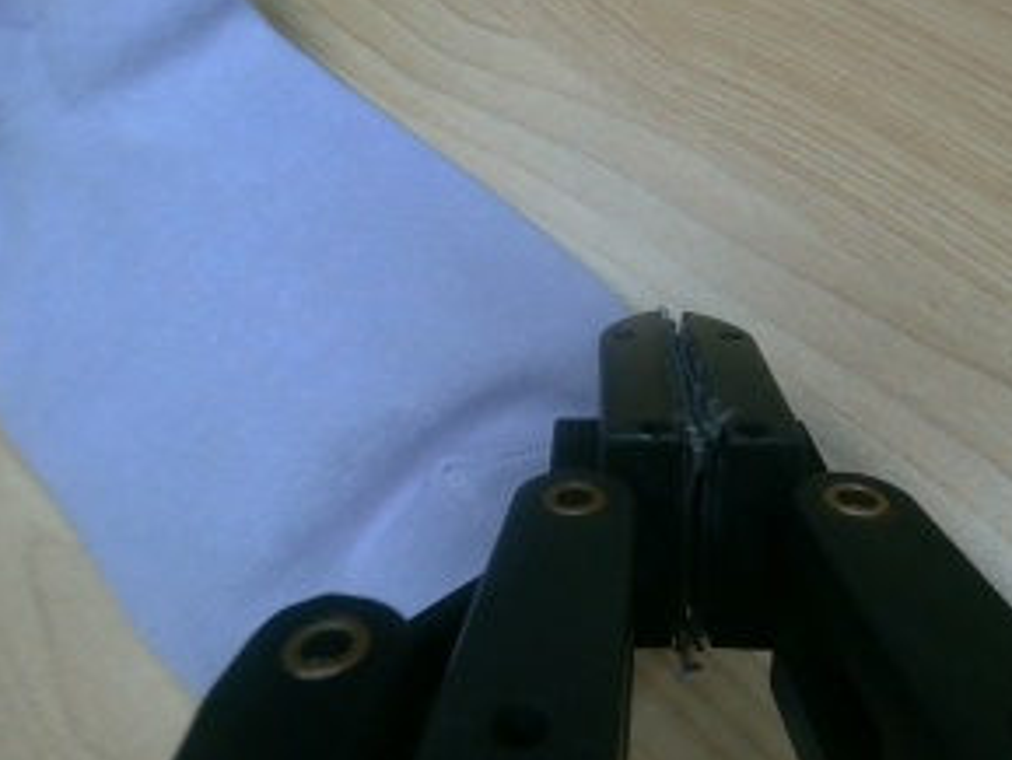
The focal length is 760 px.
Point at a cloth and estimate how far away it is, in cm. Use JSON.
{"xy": [267, 327], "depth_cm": 11.8}
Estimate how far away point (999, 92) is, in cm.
15.3
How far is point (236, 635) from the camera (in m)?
0.10
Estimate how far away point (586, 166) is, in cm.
14.9
